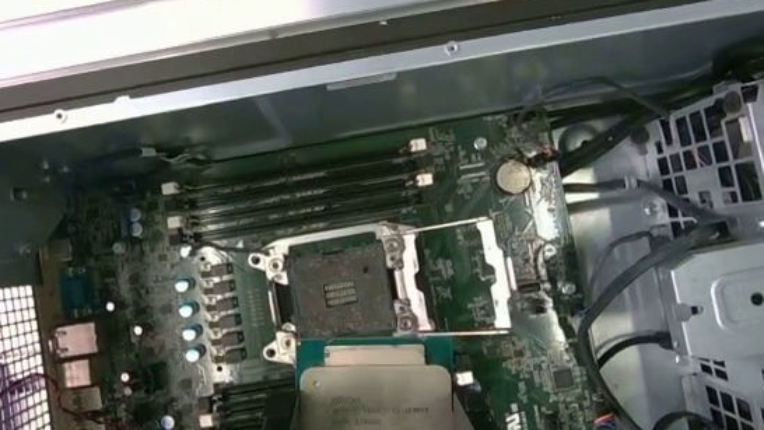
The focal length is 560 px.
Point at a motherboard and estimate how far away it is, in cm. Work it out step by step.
Pixel: (207, 271)
Endpoints: (55, 348), (580, 288)
Size in pixels = sqrt((580 - 55)^2 + (348 - 288)^2) = 528 px
Physical size: about 30.3 cm
Distance from the camera = focal length * physical size / size in pixels = 560 * 30.3 / 528 = 32.1 cm
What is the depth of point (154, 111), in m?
0.192
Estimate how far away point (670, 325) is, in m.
0.258
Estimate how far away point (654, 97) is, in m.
0.335
